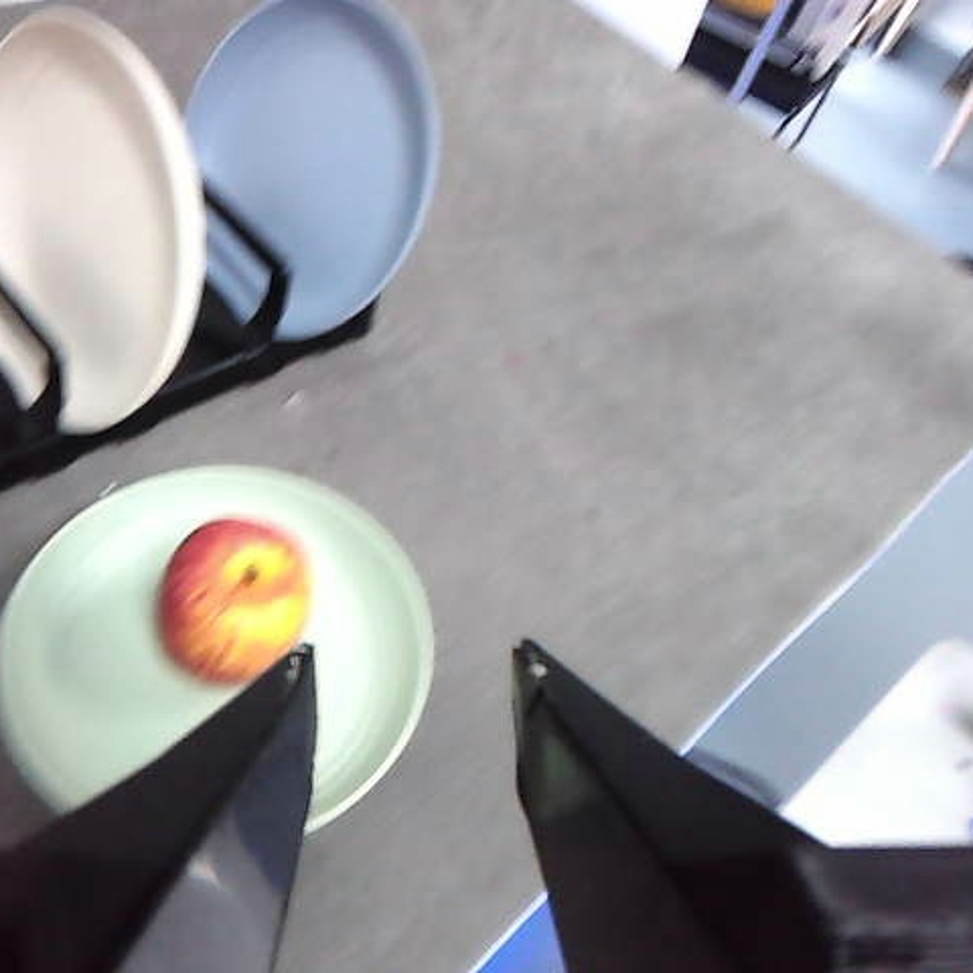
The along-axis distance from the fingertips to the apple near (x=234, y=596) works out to 259 millimeters.
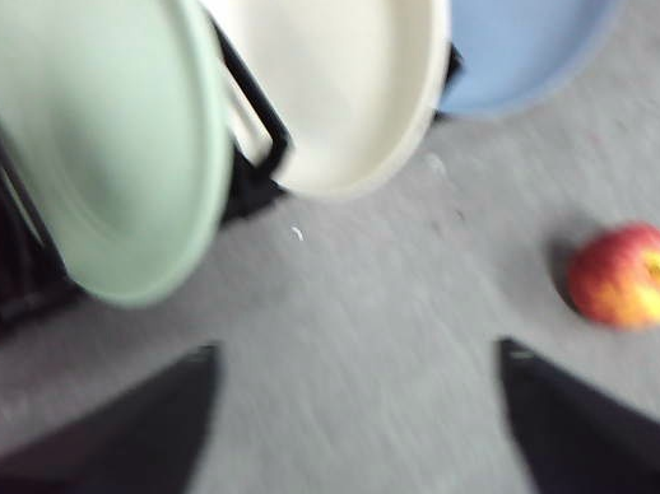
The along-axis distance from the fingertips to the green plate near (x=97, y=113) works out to 189 millimeters.
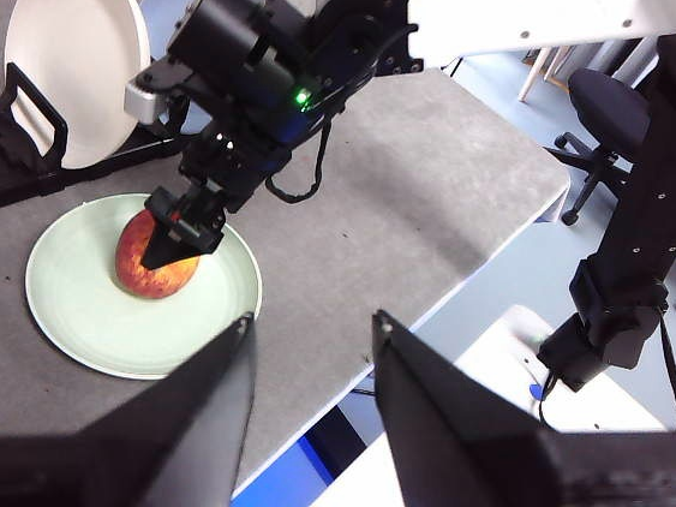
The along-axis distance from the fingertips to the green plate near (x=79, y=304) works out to 305 millimeters.
